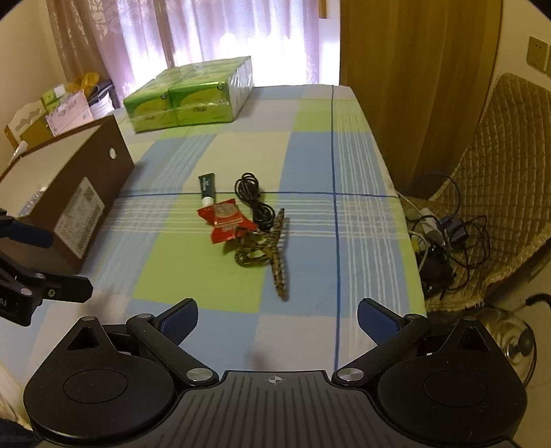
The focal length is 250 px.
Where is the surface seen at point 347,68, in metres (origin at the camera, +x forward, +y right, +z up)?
(0.542, 0.194, 0.441)

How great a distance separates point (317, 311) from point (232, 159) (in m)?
0.275

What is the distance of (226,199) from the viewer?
33.3 centimetres

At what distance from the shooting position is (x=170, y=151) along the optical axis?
43.7cm

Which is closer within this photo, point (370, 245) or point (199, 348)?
point (199, 348)

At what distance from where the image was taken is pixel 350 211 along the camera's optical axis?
11.66 inches

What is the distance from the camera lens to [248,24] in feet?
3.407

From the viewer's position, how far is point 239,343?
0.208 meters

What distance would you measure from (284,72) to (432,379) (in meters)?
1.550

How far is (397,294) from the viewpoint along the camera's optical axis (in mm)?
221

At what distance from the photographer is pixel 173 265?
269 mm

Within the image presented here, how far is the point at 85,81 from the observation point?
3.474ft

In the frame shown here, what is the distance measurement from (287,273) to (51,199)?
285 millimetres

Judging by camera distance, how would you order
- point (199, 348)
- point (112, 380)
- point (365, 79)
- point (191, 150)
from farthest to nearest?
point (365, 79) → point (191, 150) → point (199, 348) → point (112, 380)

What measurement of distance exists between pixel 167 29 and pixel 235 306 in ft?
5.187

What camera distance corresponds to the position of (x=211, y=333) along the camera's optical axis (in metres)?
0.215

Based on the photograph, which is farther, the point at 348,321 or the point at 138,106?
the point at 138,106

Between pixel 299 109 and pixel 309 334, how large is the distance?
45.0 cm

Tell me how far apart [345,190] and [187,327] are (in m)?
0.269

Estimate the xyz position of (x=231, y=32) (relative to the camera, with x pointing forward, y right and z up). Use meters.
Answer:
(1.079, -0.223, 1.141)

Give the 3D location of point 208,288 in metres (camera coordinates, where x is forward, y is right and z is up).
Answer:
(0.245, -0.063, -0.047)

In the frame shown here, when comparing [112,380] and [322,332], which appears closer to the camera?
[112,380]

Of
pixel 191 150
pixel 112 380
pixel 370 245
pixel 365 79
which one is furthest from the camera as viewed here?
pixel 365 79
